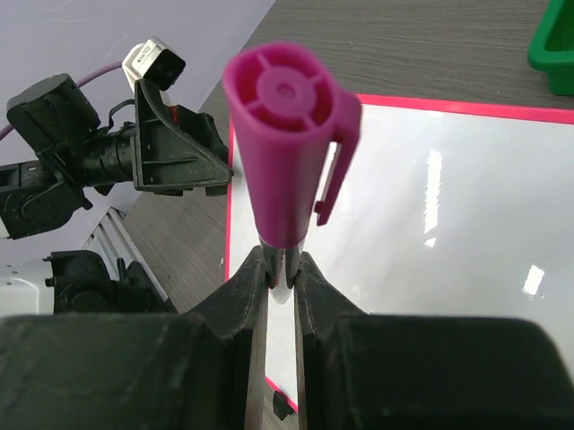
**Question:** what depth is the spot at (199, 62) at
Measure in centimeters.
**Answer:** 72.6 centimeters

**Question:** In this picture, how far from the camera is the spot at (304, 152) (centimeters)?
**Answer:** 5.0 centimeters

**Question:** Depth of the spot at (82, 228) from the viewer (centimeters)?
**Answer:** 74.2 centimeters

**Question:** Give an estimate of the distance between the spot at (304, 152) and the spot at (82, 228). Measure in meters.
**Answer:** 0.821 meters

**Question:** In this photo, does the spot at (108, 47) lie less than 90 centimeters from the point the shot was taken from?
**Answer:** yes

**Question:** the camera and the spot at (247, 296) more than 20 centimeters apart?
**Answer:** no

